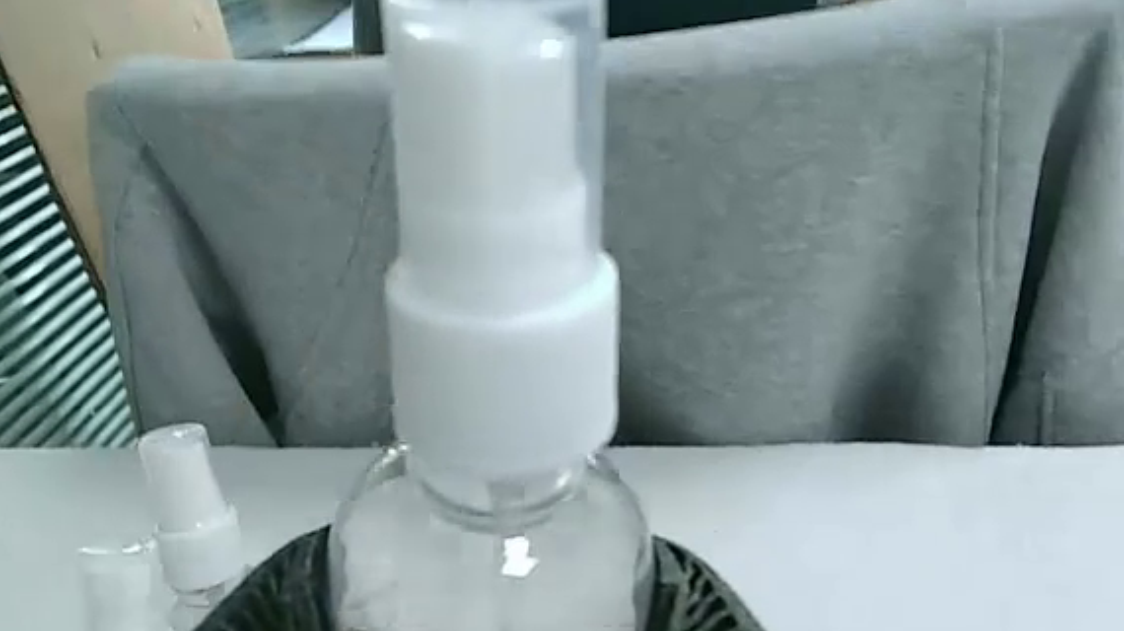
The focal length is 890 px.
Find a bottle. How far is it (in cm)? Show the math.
Position in the image: (198, 525)
Opposite edges: (157, 534), (238, 518)
Span in pixels = √((238 - 157)² + (534 - 518)²) = 83 px
True span ≈ 2.2 cm
Depth = focal length · true span / span in pixels = 890 · 2.2 / 83 = 23.6 cm
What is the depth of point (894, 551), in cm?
35.1
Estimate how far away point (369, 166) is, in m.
0.367
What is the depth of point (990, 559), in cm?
34.1
